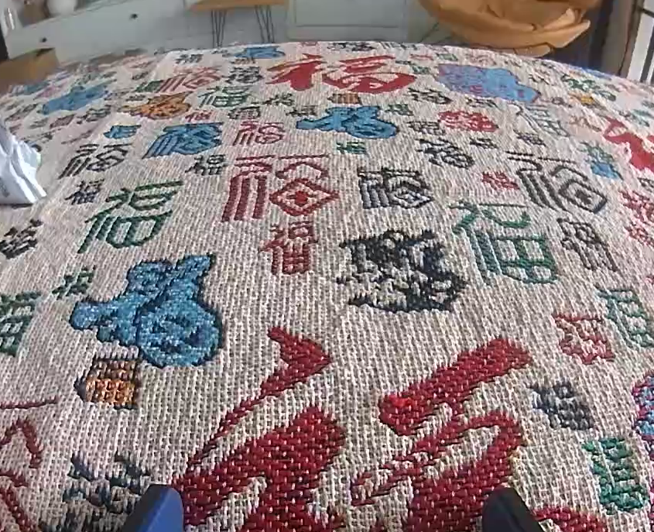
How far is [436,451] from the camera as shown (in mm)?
121

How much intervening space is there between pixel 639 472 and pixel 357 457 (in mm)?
88

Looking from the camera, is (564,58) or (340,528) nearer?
(340,528)

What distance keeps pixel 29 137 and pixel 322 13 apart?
94.31 inches

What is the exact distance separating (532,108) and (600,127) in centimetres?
5.7

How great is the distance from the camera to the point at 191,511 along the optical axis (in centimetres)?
10.7

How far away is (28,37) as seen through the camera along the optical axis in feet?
7.475

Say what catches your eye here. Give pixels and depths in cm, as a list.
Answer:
- silver pack (10, 169): 22.6 cm

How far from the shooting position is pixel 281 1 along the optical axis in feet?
7.172

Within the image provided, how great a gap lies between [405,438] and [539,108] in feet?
1.020

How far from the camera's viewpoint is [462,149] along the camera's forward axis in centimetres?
26.2

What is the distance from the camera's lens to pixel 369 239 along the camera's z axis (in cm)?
19.3

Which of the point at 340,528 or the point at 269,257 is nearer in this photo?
the point at 340,528

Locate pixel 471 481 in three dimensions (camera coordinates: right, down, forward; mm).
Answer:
(39, 56, 114)

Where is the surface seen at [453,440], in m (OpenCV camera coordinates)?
(0.036, 0.048, 0.124)

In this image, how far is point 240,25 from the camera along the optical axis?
2342mm

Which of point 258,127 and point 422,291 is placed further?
point 258,127

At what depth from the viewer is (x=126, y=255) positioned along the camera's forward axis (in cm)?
19.1
